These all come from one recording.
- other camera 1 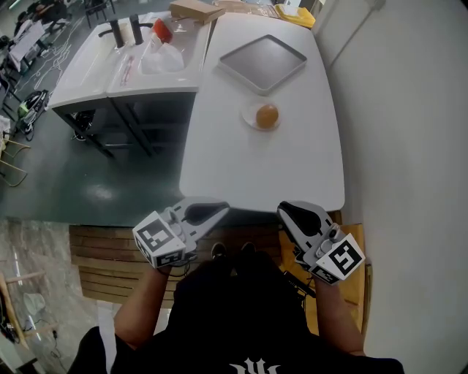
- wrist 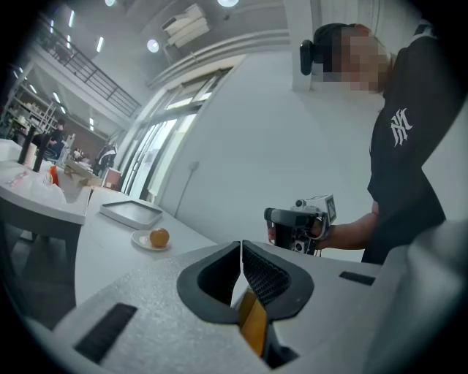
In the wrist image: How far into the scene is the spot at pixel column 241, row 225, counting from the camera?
The spot at pixel column 241, row 225 lies at roughly 0.77 metres from the camera.
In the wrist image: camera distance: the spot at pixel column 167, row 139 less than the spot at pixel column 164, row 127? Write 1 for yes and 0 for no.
1
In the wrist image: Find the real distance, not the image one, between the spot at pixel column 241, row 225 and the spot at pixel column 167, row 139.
The spot at pixel column 167, row 139 lies at a distance from the spot at pixel column 241, row 225 of about 2.08 metres.
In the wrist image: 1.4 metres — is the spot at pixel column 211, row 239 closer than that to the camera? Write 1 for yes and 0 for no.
1
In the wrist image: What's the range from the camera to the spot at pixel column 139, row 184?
The estimated depth of the spot at pixel column 139, row 184 from the camera is 1.77 metres.
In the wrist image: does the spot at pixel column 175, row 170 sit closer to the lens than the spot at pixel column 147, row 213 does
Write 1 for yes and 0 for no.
0
